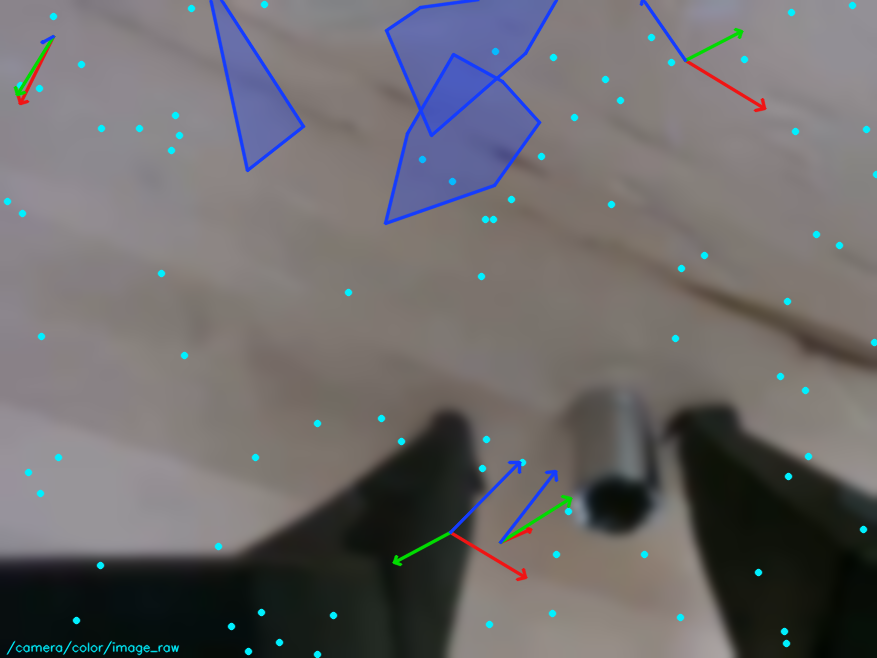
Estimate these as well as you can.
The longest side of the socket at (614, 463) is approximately 24 mm.
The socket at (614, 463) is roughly 13 mm across.
